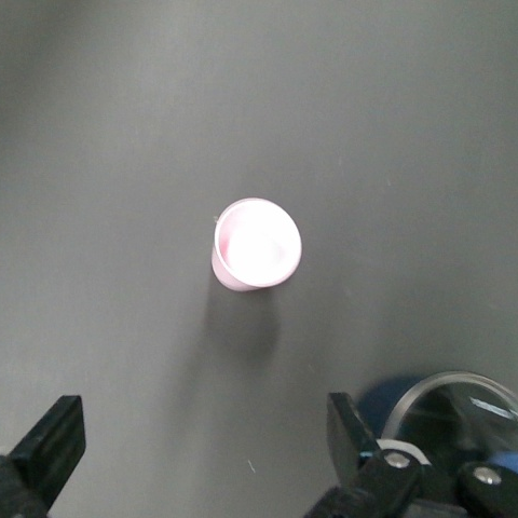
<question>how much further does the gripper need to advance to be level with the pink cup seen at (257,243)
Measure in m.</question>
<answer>About 0.263 m.</answer>
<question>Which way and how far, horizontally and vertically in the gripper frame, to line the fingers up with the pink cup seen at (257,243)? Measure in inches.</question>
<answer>It's 1.3 in right and 2.3 in up in the gripper's frame.</answer>
